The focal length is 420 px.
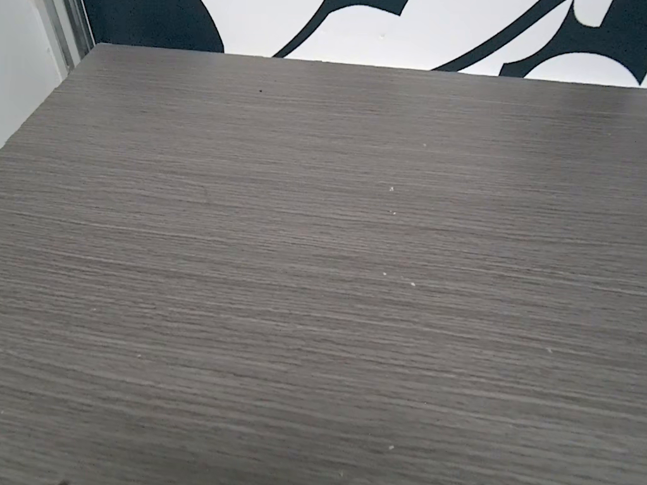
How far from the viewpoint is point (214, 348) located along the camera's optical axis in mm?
190

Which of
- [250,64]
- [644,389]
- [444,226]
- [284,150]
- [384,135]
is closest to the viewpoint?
[644,389]

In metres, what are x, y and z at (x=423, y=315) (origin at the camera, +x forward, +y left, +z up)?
(0.218, -0.047, -0.034)

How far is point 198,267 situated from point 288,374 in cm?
7.9

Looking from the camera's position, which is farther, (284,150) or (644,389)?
(284,150)

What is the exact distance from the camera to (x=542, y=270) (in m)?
0.250

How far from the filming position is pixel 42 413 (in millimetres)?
159

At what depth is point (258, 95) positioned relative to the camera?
366 mm

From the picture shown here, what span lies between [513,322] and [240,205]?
0.528 feet

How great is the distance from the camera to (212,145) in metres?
0.312

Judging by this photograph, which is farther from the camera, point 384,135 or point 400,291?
point 384,135

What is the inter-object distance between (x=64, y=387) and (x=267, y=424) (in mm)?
92

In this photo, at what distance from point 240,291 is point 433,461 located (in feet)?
0.371

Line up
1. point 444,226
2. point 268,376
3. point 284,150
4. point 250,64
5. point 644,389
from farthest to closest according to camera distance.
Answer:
point 250,64
point 284,150
point 444,226
point 644,389
point 268,376

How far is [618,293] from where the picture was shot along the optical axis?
24.4cm

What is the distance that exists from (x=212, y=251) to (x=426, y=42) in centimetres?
31.3

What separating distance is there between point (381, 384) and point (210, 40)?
38.5cm

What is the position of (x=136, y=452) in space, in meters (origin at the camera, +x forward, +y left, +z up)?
(0.153, 0.074, -0.078)

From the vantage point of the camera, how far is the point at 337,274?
232 millimetres

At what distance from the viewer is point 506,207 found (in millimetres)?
288

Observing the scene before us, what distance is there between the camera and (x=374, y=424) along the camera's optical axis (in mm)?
175

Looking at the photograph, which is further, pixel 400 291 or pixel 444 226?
pixel 444 226

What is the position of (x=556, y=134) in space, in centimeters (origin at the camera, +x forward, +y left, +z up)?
(35.9, -17.0, 7.3)
